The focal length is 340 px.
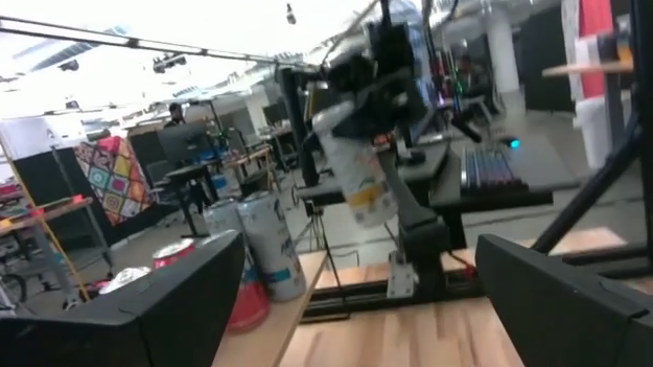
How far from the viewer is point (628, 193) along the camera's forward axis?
2.472 metres

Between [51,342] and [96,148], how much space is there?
247.22 inches

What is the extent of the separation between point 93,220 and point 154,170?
1.395 meters

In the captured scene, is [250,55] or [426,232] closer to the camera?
[426,232]

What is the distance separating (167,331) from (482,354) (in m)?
0.520

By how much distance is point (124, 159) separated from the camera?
5454 millimetres

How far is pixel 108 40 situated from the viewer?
316.1 centimetres

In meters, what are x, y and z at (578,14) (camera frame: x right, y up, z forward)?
(2.757, 1.854, 3.653)

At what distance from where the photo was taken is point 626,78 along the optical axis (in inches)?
99.97

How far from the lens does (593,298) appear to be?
0.209 ft

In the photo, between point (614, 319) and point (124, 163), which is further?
point (124, 163)

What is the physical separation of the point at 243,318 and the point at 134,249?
16.495 ft

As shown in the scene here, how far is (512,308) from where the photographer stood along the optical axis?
0.287 ft

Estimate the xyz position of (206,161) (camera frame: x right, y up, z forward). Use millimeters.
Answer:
(-1482, 270, 4192)

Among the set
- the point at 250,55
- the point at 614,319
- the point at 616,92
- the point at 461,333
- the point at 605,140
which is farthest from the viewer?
the point at 250,55

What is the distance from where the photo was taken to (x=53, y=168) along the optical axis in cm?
468.7

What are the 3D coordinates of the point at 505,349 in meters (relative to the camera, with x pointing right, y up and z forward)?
(0.251, -0.233, 0.464)

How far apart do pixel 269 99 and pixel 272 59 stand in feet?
1.960

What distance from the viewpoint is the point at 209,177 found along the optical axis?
13.998 ft

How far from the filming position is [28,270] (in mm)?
3512

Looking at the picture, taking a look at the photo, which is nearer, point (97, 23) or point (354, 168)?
point (354, 168)

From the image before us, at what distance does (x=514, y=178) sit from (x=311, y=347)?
2.047 feet

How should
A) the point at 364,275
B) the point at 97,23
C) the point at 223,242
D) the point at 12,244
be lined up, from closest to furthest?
the point at 223,242, the point at 364,275, the point at 97,23, the point at 12,244
